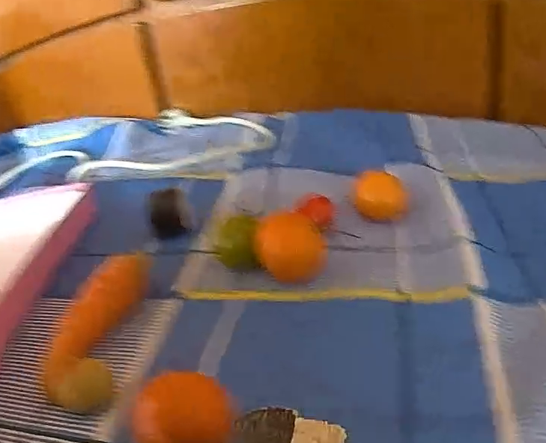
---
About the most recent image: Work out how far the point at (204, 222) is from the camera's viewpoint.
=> 34 centimeters.
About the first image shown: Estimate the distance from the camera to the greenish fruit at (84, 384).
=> 19 centimeters.
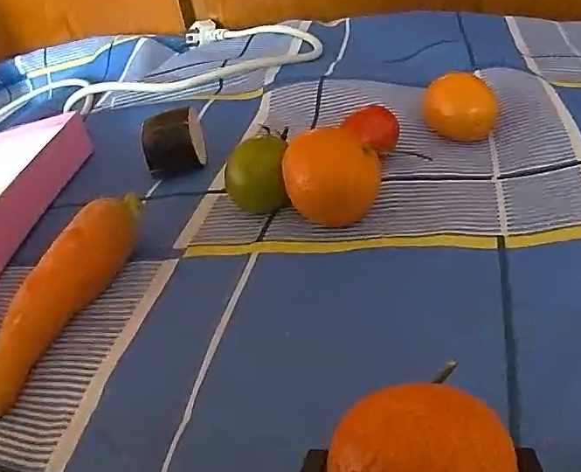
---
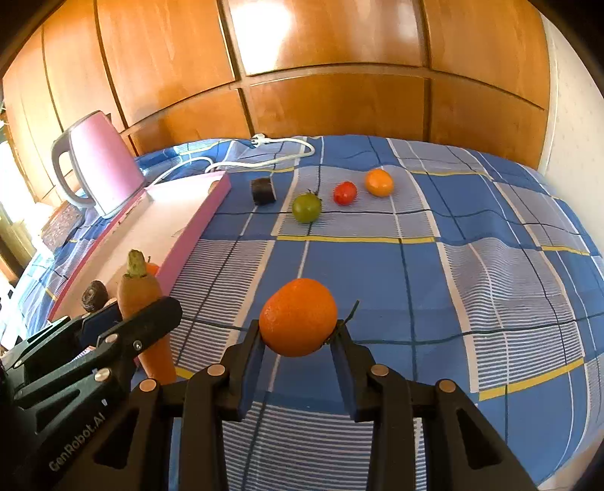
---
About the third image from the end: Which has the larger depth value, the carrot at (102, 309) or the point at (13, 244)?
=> The point at (13, 244).
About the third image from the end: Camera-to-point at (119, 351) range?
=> 23 centimeters.
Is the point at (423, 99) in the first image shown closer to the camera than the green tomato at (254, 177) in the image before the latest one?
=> No.
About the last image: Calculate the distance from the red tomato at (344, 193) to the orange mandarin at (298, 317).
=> 20 centimeters.
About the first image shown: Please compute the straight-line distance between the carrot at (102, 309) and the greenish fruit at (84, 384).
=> 6 centimeters.
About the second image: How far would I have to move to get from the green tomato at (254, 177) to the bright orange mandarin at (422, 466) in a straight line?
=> 15 centimeters.
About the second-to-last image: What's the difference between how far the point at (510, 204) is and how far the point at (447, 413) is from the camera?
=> 11 centimeters.
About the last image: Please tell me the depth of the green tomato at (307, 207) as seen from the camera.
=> 24 centimeters.
